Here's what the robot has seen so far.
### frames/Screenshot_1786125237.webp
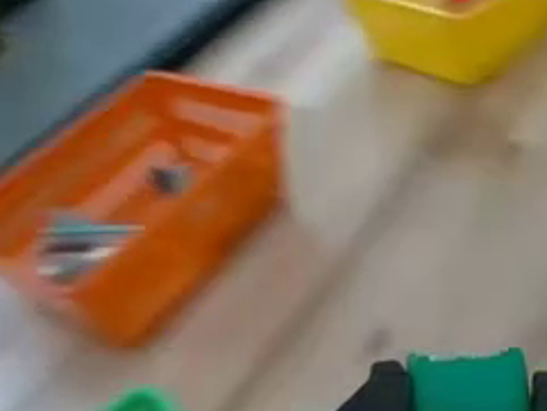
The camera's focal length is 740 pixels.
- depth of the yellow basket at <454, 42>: 43.4 cm
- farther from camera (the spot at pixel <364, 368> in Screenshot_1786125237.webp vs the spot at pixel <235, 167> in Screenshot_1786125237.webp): the spot at pixel <235, 167> in Screenshot_1786125237.webp
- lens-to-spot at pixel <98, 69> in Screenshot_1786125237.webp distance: 260.6 cm
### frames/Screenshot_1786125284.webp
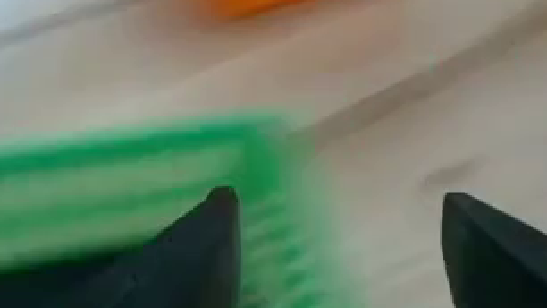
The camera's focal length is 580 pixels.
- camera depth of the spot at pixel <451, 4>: 28.6 cm
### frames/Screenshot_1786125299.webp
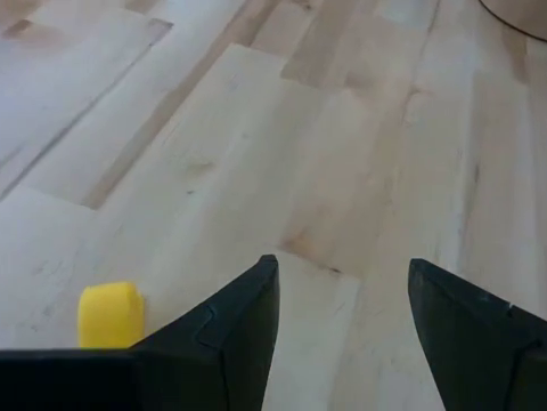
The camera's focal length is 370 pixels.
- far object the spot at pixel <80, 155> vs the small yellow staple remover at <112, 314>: the spot at pixel <80, 155>
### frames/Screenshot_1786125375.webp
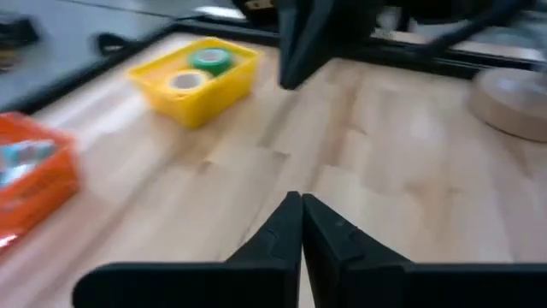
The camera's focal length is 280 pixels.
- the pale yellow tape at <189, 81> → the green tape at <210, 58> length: 5.9 cm
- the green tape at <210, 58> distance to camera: 39.8 cm
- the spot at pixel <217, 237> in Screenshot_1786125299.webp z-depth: 17.5 cm
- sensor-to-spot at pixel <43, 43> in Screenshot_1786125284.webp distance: 22.8 cm
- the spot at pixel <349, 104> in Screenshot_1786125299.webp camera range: 22.9 cm
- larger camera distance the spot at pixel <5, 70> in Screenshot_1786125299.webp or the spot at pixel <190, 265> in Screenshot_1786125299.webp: the spot at pixel <5, 70> in Screenshot_1786125299.webp
